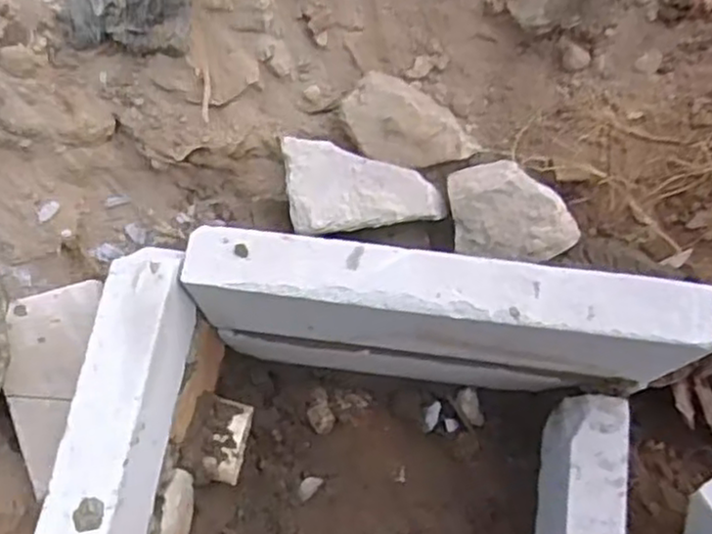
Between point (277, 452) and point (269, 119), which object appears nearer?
point (269, 119)

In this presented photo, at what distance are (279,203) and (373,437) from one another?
0.446 metres

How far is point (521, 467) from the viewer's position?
1.208 metres

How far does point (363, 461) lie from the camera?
1226 millimetres

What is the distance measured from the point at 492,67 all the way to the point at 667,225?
1.015 feet

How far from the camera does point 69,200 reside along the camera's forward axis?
38.94 inches

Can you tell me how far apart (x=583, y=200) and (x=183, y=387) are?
0.587 meters

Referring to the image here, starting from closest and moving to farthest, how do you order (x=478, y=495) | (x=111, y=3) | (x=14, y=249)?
(x=111, y=3) → (x=14, y=249) → (x=478, y=495)

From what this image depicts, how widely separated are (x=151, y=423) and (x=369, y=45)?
1.877ft

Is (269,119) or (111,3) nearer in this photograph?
(111,3)

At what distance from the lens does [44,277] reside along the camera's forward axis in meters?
0.998

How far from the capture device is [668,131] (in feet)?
3.056

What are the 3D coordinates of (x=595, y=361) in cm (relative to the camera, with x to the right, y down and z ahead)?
(32.4, 12.8, 100.1)

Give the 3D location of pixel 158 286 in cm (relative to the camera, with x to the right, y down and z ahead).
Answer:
(-22.4, 2.2, 82.3)

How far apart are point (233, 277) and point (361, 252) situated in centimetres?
15.2

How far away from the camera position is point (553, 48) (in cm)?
97.8

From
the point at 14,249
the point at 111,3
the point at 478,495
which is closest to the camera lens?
the point at 111,3

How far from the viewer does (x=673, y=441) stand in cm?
112.0

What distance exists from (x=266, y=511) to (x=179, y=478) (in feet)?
0.872

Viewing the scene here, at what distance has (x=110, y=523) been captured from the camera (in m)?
0.734

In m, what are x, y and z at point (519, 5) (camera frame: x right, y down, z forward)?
(0.213, -0.340, 0.957)

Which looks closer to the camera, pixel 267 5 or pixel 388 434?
pixel 267 5

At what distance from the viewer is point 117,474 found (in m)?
0.750
